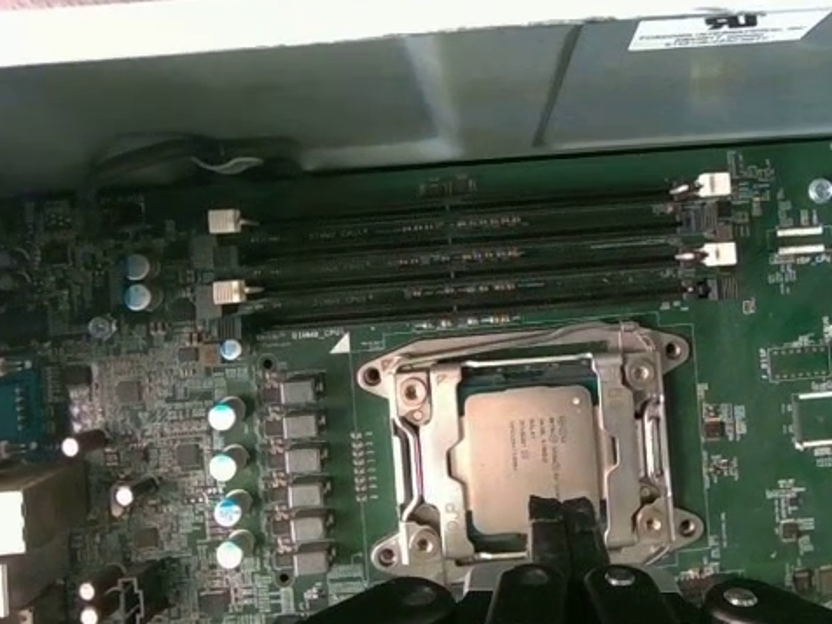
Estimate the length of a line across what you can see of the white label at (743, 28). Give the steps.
Real size ≈ 3.1 cm
Endpoints: (634, 35), (819, 24)
Size in pixels = √((819 − 634)² + (35 − 24)²) = 185 px
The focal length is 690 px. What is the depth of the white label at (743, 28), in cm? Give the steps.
Distance from the camera = focal length × real size / size in pixels = 690 × 3.1 / 185 = 11.6 cm
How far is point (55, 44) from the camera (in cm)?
6.7
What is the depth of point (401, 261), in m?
0.214
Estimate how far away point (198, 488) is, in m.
0.212
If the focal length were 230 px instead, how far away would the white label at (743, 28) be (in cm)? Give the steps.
Distance from the camera = focal length × real size / size in pixels = 230 × 3.1 / 185 = 3.9 cm
